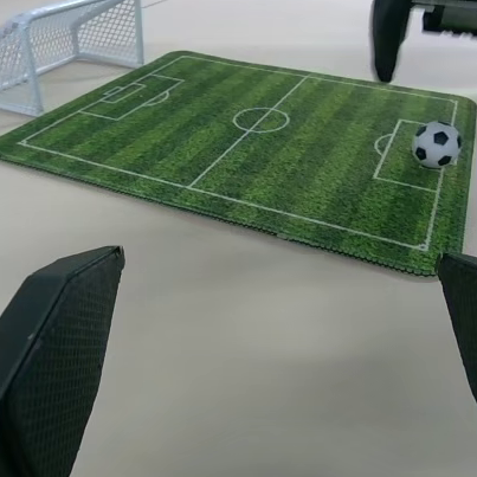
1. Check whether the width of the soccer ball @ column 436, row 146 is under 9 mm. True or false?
False
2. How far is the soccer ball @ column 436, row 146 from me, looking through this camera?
227 mm
